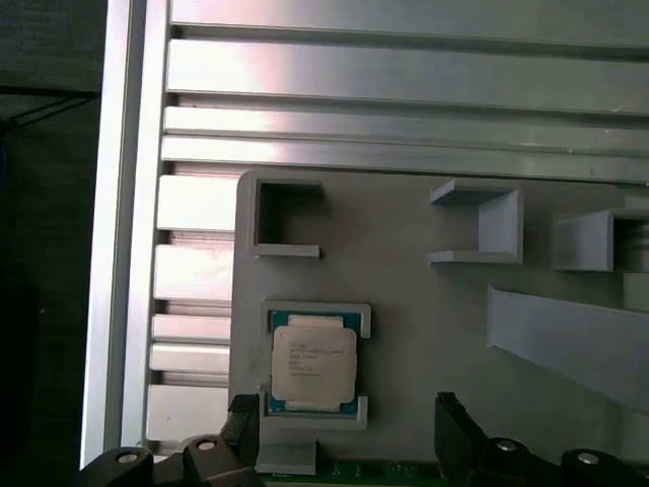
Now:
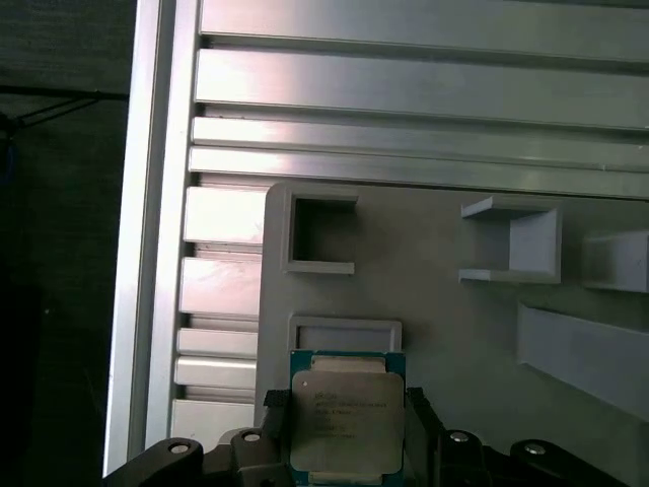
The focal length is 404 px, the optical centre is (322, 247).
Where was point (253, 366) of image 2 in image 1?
[226, 351]
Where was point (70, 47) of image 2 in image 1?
[62, 47]
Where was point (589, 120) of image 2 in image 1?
[557, 105]
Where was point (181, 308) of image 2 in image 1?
[155, 295]
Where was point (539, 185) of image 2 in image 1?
[509, 169]
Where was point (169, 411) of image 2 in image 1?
[145, 397]
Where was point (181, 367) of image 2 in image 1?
[156, 353]
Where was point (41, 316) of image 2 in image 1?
[36, 315]
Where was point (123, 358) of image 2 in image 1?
[99, 345]
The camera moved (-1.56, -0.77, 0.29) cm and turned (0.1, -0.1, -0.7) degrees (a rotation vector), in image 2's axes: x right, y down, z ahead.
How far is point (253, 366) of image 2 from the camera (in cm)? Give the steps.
In image 1: (226, 351)
Lens distortion: small
Corrected for the turn = (226, 351) rotated by (-0.1, 0.1, 0.7) degrees = (225, 351)
Shift in x = 225 - 253 = -28 px
Pixels from centre = 225 - 322 = -97 px
Depth = (focal length * move right - pixels from centre * move ahead) / shift = (404 * (-1.56) - (-97) * 0.29) / (-28) = (-630.24 - (-28.13)) / (-28) = -602.11 / (-28) = 21.5 cm
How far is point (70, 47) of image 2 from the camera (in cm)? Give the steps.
In image 1: (62, 47)
Lens distortion: small
Corrected for the turn = (62, 47) rotated by (-0.1, 0.1, 0.7) degrees = (66, 45)
Shift in x = 66 - 70 = -4 px, too small to triangulate
Depth by eye: about 111.2 cm
